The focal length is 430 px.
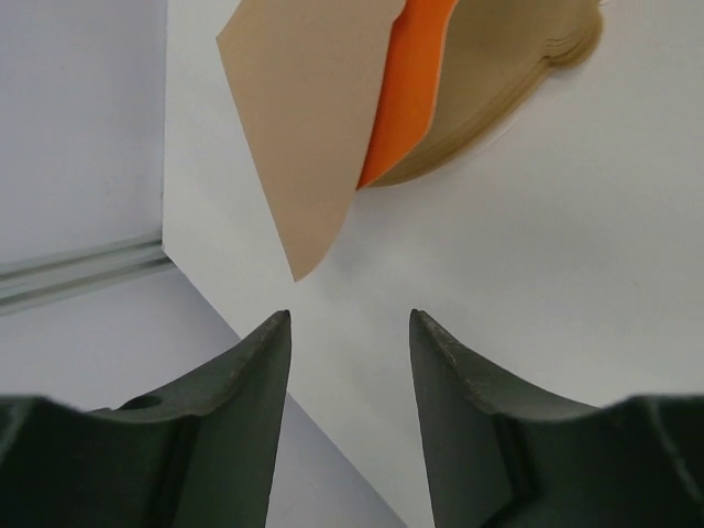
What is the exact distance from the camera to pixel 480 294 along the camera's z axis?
0.193m

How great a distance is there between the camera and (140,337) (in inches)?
15.18

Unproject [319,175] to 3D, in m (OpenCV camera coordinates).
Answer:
(-0.013, -0.034, 0.159)

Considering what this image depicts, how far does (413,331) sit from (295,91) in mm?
97

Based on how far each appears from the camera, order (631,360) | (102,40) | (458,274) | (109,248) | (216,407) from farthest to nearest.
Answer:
(109,248)
(102,40)
(458,274)
(631,360)
(216,407)

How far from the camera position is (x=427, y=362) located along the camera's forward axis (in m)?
0.117

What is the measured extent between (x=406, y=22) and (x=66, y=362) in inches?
14.50

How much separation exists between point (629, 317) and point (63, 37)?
15.22 inches

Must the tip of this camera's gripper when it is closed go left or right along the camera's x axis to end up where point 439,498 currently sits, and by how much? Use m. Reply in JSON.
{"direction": "right", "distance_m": 0.022}

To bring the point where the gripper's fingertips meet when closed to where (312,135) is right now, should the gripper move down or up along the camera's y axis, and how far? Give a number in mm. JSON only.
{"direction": "up", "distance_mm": 66}

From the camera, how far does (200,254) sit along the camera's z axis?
38.0cm

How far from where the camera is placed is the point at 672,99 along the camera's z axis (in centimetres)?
12.9

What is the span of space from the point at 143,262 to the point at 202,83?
218 millimetres

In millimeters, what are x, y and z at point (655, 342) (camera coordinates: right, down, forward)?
(106, 27, 150)

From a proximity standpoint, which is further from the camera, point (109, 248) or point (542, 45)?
point (109, 248)

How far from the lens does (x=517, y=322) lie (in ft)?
0.605

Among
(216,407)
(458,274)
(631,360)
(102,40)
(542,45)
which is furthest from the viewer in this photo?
(102,40)

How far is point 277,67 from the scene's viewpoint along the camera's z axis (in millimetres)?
164

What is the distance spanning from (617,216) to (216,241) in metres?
0.291

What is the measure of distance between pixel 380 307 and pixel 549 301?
0.094 m

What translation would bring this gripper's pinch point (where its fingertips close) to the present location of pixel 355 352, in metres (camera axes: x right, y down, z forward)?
(0.002, 0.035, 0.116)

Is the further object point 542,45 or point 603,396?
point 603,396

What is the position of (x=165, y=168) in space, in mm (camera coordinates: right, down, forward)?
(-172, -89, 386)

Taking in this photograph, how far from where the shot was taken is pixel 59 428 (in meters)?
0.038

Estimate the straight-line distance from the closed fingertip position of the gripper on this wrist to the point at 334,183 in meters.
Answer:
0.048

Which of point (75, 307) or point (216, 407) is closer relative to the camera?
point (216, 407)

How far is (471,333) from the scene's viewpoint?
202 millimetres
